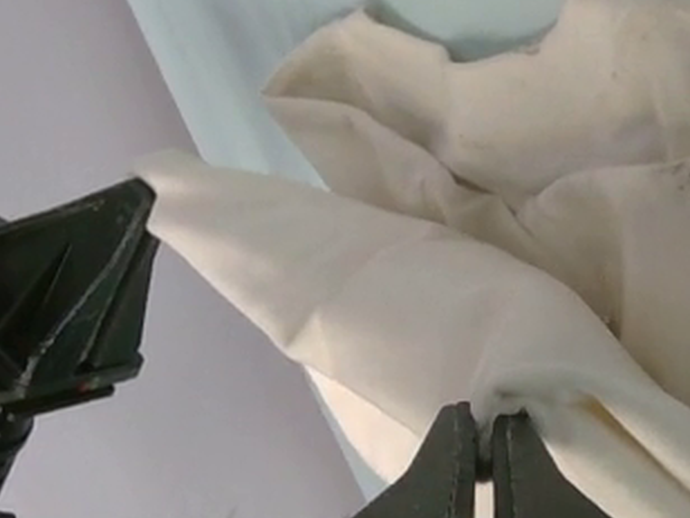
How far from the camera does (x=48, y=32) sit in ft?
2.37

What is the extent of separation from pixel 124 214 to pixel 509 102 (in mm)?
164

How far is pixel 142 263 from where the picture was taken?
355mm

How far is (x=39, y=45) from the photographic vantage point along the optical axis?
721mm

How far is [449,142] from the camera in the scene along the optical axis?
0.971 feet

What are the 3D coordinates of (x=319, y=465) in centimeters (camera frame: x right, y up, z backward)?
(-3.0, -21.4, -89.1)

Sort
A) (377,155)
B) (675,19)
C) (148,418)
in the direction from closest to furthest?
1. (675,19)
2. (377,155)
3. (148,418)

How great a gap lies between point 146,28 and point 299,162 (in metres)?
0.24

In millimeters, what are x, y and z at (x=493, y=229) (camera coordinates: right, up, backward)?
(50, 9, -296)

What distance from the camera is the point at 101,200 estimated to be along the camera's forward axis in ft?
1.16

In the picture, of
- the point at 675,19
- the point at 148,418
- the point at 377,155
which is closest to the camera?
the point at 675,19

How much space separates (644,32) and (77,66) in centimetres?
62.5

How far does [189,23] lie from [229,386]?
0.39 meters

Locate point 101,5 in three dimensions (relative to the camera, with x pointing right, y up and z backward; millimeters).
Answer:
(-197, 203, -735)

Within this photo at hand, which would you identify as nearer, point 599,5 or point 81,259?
point 599,5

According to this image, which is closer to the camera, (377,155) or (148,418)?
(377,155)

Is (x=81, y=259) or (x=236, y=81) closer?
(x=81, y=259)

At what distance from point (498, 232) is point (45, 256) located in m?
0.18

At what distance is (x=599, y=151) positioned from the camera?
0.23 meters

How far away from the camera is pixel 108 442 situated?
79.8 cm

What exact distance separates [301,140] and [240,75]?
158 millimetres

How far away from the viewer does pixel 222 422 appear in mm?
840

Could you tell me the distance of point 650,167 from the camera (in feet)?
0.67
